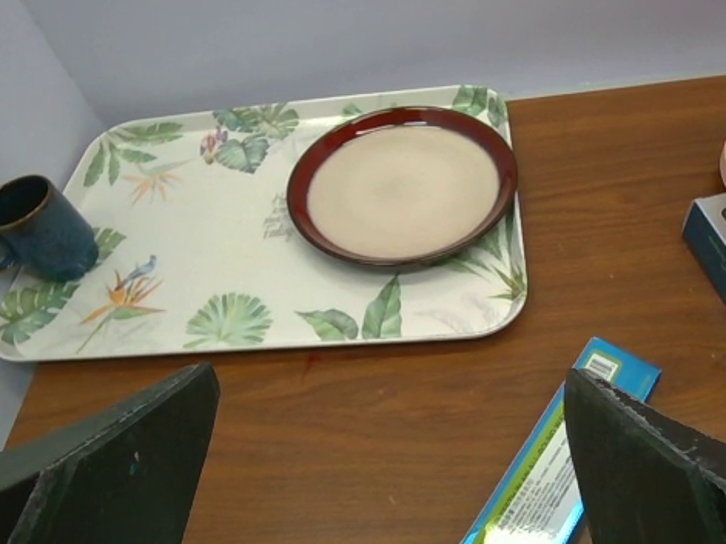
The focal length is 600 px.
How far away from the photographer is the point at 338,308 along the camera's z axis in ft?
1.582

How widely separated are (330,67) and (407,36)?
8.9 cm

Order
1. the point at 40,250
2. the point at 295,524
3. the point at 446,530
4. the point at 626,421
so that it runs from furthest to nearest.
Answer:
the point at 40,250, the point at 295,524, the point at 446,530, the point at 626,421

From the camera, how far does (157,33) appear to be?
631 millimetres

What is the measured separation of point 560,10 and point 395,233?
11.39 inches

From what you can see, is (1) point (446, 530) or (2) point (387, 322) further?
(2) point (387, 322)

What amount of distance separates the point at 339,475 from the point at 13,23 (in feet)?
1.718

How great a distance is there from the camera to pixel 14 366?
0.525 meters

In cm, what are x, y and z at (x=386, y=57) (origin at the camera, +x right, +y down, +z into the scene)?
(2.5, -22.4, 63.2)

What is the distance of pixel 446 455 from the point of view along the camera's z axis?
39.4 centimetres

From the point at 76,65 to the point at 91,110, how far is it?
0.054m

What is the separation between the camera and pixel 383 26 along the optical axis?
607 millimetres

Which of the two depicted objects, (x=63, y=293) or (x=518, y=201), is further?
(x=63, y=293)

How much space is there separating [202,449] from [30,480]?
2.49 inches

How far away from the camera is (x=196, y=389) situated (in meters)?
0.138

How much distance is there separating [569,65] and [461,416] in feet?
1.342

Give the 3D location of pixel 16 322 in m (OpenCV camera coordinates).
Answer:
(-0.297, 0.044, 0.544)

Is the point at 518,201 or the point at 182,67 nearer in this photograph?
the point at 518,201

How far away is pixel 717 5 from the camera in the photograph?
22.03 inches

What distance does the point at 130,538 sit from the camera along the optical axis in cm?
10.7

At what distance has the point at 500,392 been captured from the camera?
16.31 inches

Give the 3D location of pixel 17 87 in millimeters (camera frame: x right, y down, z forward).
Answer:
(-324, -174, 599)

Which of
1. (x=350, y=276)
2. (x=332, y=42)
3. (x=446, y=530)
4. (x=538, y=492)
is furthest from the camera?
(x=332, y=42)
